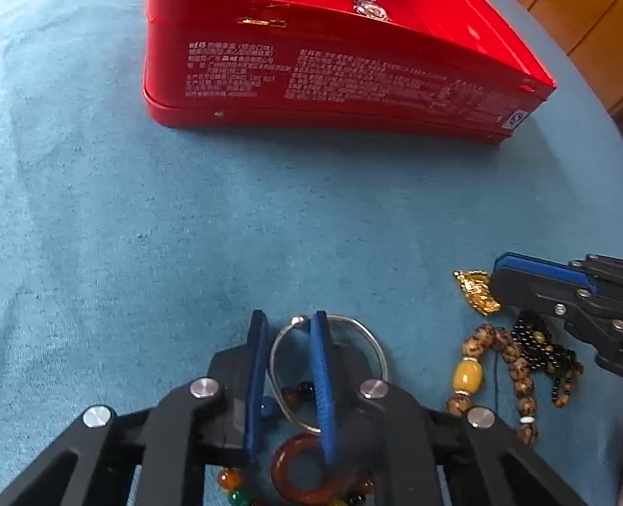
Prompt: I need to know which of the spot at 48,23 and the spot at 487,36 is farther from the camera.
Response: the spot at 487,36

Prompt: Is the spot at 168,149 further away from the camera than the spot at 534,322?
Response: nope

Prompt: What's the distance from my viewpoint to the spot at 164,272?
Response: 11.8 cm

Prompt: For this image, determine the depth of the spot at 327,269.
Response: 14.1 cm

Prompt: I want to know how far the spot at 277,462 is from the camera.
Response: 10.4 cm

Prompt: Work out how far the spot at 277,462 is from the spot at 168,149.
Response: 13.0 cm

